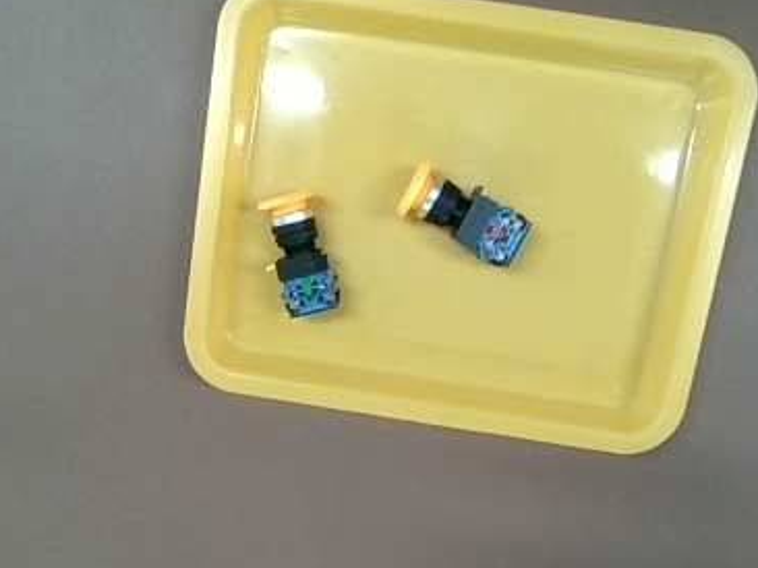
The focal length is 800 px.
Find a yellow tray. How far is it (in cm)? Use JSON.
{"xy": [595, 125], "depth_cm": 51.9}
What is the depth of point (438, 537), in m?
0.57
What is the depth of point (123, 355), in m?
0.57
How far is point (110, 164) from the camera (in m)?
0.54
